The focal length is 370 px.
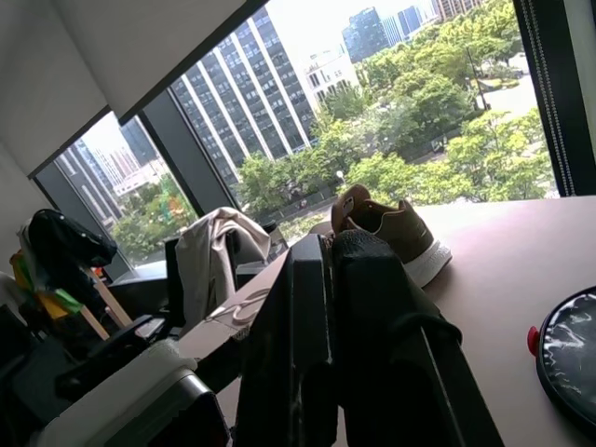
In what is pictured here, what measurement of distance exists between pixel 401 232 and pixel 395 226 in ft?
0.036

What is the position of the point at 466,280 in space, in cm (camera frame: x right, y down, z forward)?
(21.8, 7.0, 47.0)

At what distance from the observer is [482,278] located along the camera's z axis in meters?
0.456

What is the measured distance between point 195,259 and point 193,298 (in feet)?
0.358

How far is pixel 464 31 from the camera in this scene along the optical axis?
88.5 cm

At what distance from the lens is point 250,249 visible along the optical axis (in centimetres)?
105.6

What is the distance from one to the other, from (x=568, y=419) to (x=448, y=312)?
0.169 meters

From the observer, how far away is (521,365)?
0.329 m

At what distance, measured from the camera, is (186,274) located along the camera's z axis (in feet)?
3.321

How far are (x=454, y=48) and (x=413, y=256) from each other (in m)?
0.699

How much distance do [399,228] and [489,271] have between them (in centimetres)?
12.2

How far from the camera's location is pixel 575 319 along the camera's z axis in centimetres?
32.3

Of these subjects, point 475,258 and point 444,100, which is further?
point 444,100

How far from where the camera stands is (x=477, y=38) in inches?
34.49

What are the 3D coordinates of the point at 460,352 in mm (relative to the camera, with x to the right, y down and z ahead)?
(27, 21, 61)

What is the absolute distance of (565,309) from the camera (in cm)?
33.5

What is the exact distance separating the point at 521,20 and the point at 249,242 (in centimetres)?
77.2

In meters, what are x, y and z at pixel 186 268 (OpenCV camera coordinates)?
(-0.300, 0.117, 1.011)

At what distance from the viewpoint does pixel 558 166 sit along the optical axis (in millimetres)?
644
